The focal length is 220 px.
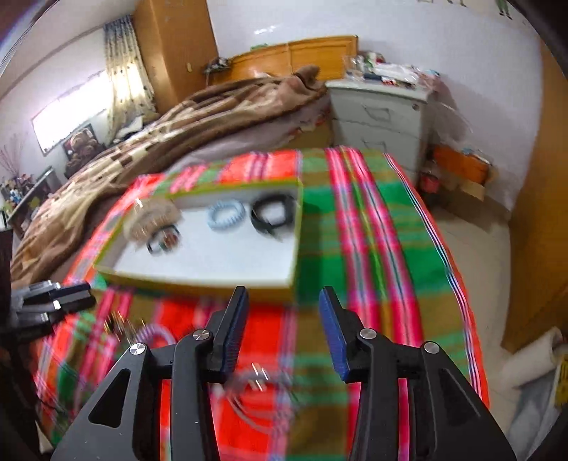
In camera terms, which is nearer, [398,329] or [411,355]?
[411,355]

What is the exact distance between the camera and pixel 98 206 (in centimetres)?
44.7

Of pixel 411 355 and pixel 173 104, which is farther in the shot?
pixel 173 104

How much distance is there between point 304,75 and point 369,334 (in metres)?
1.023

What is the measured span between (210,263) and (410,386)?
21.5 centimetres

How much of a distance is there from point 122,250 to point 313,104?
83.0 centimetres

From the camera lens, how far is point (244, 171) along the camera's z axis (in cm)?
35.0

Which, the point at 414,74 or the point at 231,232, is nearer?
the point at 231,232

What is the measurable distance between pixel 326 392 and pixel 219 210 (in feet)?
0.822

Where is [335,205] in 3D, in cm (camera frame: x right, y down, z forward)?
(6.6, -4.1, 26.6)

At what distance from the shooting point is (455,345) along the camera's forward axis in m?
0.123

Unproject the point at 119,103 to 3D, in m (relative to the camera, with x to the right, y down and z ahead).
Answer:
(-1.818, -1.500, 1.560)

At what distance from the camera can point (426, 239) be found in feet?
0.668

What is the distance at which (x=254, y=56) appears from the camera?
1.229 metres

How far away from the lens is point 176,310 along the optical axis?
0.631 feet

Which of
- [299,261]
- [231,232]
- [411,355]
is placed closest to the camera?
[411,355]

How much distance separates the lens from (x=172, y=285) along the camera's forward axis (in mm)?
186

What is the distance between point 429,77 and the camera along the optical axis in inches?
23.45

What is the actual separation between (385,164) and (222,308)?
0.325 metres

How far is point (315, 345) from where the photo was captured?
0.156 metres

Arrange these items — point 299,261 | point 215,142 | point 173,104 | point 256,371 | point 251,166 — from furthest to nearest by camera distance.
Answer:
point 173,104, point 215,142, point 251,166, point 299,261, point 256,371

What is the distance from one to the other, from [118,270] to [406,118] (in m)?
0.891

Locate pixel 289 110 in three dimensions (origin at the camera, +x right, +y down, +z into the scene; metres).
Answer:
(0.025, -0.436, 0.654)
